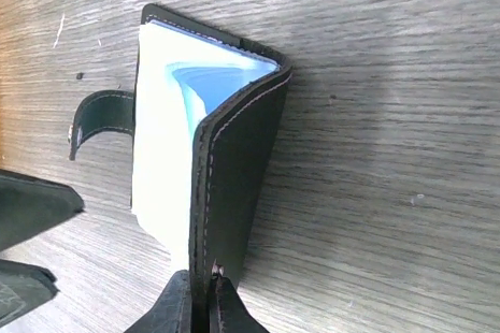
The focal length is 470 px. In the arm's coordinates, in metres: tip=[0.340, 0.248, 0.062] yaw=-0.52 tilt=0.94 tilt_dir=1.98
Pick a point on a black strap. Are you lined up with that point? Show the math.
Black strap: pixel (103, 115)
Spot straight below the gripper: (294, 244)
Error right in the picture ~ -0.118 m
Error up in the picture ~ 0.039 m
Picture right, in the arm's axes = (cos(yaw), sin(yaw)) = (cos(-0.52), sin(-0.52)) = (0.868, -0.497)
Picture up, in the arm's axes = (-sin(yaw), cos(yaw)) = (0.497, 0.868)
Move = error right * picture right + error up * picture up = -0.118 * (0.868, -0.497) + 0.039 * (0.497, 0.868) = (-0.083, 0.092) m
Target = tip + move = (0.340, 0.248) + (-0.083, 0.092) = (0.257, 0.340) m
Distance to move = sqrt((-0.083)**2 + 0.092**2) = 0.124 m
Lined up (within 0.02 m)? 0.124 >= 0.02, so no
